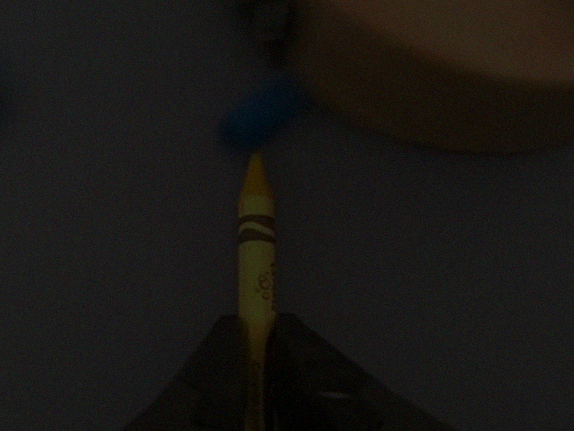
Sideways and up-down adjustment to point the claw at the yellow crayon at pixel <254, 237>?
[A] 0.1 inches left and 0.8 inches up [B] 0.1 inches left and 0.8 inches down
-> A
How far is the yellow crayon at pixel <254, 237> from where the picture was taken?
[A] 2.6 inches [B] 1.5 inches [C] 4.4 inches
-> C
